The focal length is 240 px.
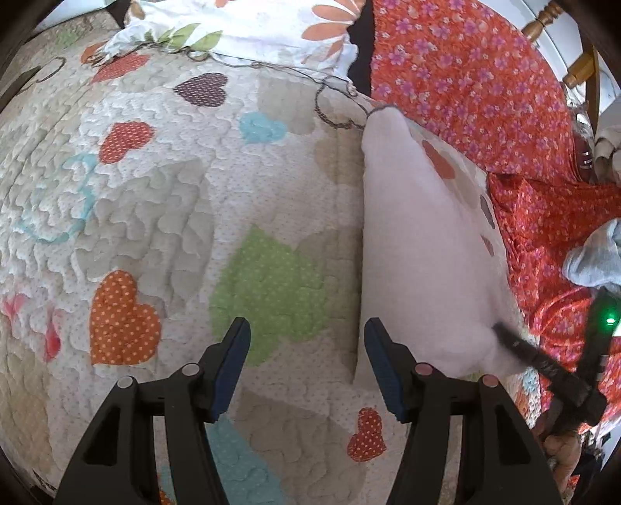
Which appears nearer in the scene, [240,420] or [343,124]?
[240,420]

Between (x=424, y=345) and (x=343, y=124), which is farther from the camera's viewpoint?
(x=343, y=124)

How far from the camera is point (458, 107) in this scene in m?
0.36

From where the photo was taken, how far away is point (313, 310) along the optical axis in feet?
0.55

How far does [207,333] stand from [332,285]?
97 mm

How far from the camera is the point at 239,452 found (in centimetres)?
10.7

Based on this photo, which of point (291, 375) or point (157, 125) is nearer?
point (291, 375)

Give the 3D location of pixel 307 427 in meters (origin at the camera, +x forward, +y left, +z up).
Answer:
(0.130, 0.000, -0.111)

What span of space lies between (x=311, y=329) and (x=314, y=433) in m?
0.07

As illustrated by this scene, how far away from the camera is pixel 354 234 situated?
0.21 m

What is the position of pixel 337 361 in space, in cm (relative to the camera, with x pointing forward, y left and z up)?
(15.7, -2.1, -7.2)

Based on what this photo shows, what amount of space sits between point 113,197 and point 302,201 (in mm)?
161

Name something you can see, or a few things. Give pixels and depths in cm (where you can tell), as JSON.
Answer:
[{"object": "quilt", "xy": [155, 202], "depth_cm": 15.0}, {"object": "red flowered cloth", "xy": [484, 85]}, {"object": "grey-white garment", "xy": [598, 256]}, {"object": "white flowered pillow", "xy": [248, 27]}]

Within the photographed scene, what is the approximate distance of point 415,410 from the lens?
0.189ft

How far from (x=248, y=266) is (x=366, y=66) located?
1.455 ft

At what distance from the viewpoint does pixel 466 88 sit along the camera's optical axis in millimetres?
316

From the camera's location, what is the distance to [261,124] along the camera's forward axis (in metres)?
0.22

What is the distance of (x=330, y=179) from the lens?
8.85 inches
